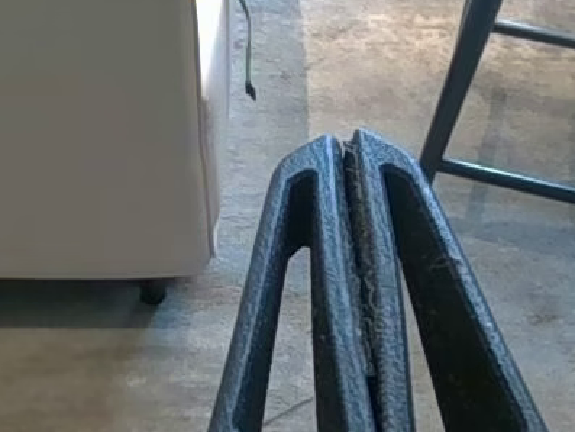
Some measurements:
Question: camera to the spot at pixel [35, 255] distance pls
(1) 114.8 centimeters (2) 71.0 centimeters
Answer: (1)

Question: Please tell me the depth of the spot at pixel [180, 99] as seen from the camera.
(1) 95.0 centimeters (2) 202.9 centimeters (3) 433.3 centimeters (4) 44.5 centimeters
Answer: (1)

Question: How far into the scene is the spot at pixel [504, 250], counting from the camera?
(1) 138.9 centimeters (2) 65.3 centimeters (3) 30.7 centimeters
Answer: (1)

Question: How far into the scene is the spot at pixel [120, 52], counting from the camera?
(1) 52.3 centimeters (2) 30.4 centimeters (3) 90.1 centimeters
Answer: (3)

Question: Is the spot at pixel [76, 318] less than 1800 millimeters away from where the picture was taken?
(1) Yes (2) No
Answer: (1)

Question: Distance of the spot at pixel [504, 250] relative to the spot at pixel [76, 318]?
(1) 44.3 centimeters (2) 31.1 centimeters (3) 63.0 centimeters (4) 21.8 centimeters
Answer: (3)

